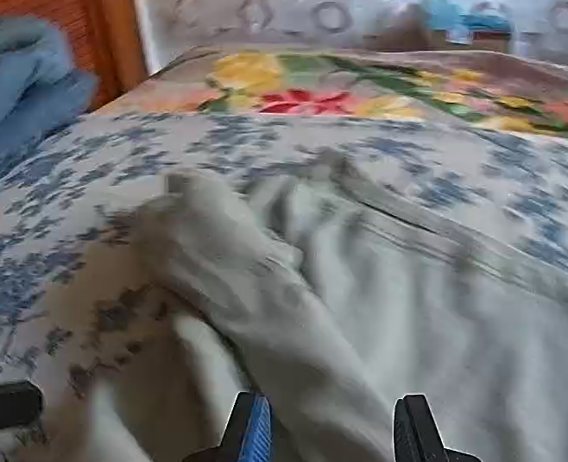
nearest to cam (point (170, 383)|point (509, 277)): point (170, 383)
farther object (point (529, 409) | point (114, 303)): point (114, 303)
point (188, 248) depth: 225 millimetres
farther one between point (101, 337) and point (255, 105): point (255, 105)
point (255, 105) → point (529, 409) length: 1048 millimetres
